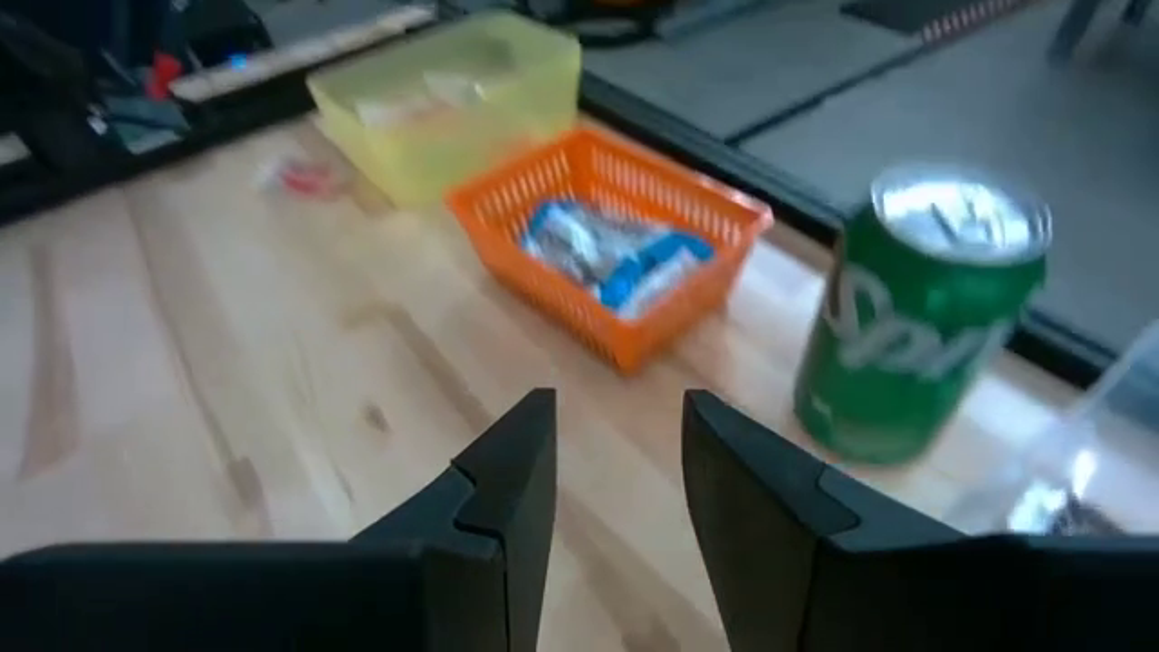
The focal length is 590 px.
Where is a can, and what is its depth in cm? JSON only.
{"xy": [938, 270], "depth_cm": 18.5}
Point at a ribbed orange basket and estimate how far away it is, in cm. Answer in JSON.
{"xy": [593, 169], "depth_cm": 38.8}
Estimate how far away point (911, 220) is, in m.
0.194
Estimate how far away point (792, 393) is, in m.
0.286
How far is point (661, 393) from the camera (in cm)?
30.3
